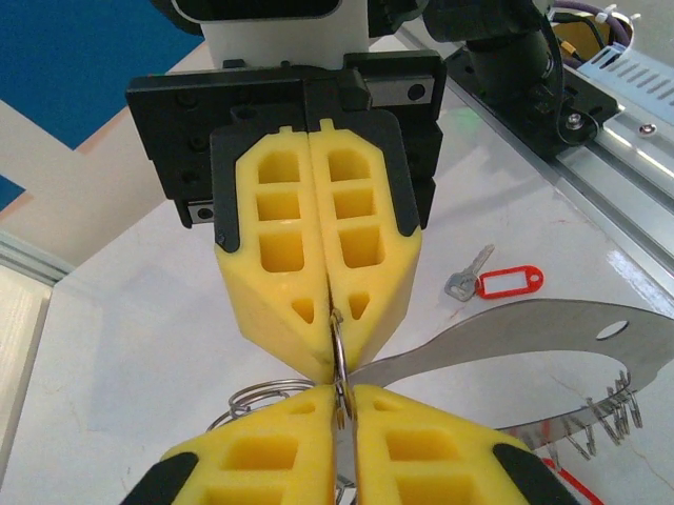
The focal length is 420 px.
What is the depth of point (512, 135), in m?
0.378
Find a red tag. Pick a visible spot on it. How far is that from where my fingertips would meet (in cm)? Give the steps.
Where the fingertips would meet: at (344, 405), depth ≈ 9.4 cm
Red tag: at (532, 279), depth ≈ 30.1 cm
Forward = object depth − fingertip depth = 30.1 − 9.4 = 20.7 cm
Right of the fingertips ≈ 14.0 cm
Down from the fingertips ≈ -1.5 cm
Straight-line distance = √(forward² + right² + down²) = √(20.7² + 14.0² + (-1.5)²) = 25.0 cm
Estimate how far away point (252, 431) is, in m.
0.071
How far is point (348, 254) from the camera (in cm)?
10.5
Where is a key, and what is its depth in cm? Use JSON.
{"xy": [459, 286], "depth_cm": 32.8}
